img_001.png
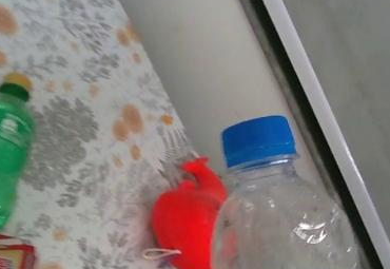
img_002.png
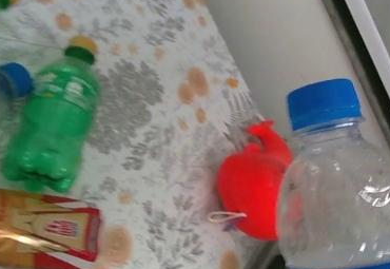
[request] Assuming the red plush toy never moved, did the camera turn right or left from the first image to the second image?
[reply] left
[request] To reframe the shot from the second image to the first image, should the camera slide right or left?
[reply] right
